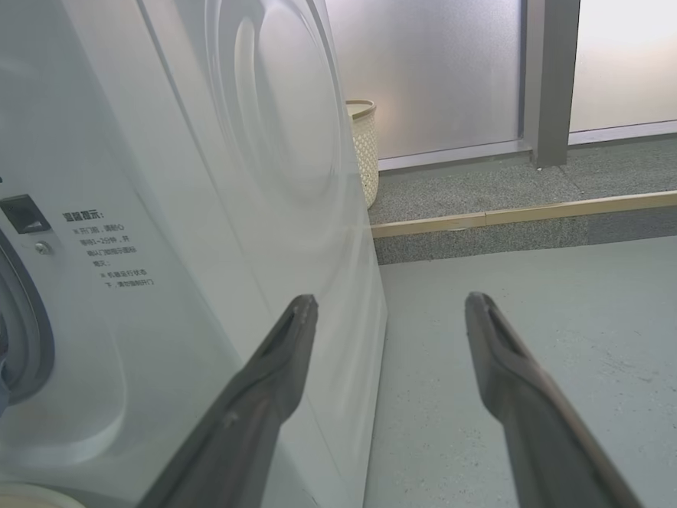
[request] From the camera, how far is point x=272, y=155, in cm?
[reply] Approximately 32.5 cm
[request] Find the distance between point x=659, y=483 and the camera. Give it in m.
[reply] Approximately 0.424 m
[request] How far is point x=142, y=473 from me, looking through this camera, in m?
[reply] Approximately 0.359 m
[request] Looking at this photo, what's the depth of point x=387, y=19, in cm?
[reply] Approximately 100.1 cm
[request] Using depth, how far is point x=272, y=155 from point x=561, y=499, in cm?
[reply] Approximately 30.8 cm
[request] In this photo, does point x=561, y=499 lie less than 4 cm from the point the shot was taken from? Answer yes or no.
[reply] No
